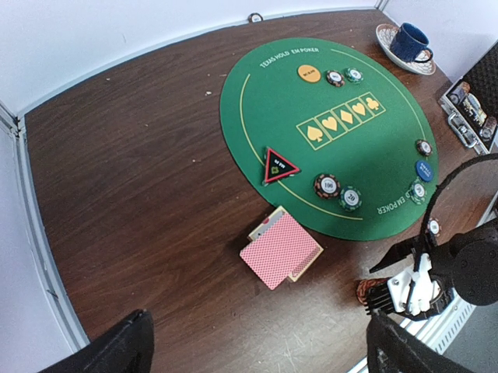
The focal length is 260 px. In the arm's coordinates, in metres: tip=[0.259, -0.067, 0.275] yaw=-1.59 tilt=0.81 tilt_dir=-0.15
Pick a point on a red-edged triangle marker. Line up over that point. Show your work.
Red-edged triangle marker: at (278, 169)
Going straight down, the gripper lands at: (232, 302)
Error right in the picture ≈ 0.065 m
Error up in the picture ≈ 0.199 m
Picture right, in the arm's axes = (cos(yaw), sin(yaw)) = (cos(-1.59), sin(-1.59)) = (-0.019, -1.000)
Picture up, in the arm's axes = (-sin(yaw), cos(yaw)) = (1.000, -0.019)
Move = error right × picture right + error up × picture up = 0.065 × (-0.019, -1.000) + 0.199 × (1.000, -0.019) = (0.198, -0.069) m
Target = tip + move = (0.259, -0.067) + (0.198, -0.069) = (0.457, -0.136) m
Length of the move = √(0.198² + (-0.069)²) = 0.210 m
Lined up to begin with (within 0.02 m)? 0.210 ≥ 0.02, so no
